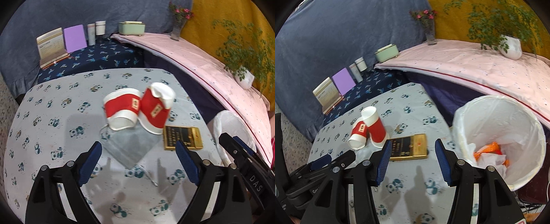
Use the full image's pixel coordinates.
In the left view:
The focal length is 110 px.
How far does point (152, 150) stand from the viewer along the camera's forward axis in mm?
199

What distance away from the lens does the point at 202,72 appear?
1.214ft

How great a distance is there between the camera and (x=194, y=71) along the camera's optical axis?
38.1cm

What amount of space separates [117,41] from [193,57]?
0.61 meters

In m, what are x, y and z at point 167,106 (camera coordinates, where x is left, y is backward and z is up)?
(-0.050, -0.173, 0.009)

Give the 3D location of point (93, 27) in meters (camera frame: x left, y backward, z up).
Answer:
(0.342, -0.567, 0.651)

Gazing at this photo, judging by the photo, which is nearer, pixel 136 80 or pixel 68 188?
pixel 68 188

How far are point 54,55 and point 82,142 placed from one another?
66.3 cm

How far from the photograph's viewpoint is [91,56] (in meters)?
0.52

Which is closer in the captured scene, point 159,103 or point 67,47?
point 159,103

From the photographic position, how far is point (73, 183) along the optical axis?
47 mm

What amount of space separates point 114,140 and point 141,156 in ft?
0.20

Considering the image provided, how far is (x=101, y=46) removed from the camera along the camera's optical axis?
2.137 feet

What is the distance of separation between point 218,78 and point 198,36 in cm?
71.4

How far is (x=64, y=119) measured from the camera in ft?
0.72

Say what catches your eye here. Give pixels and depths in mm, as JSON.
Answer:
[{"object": "panda-cloth table", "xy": [51, 106], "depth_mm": 238}]

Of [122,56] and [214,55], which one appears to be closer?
[122,56]

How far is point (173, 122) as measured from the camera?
0.25 meters
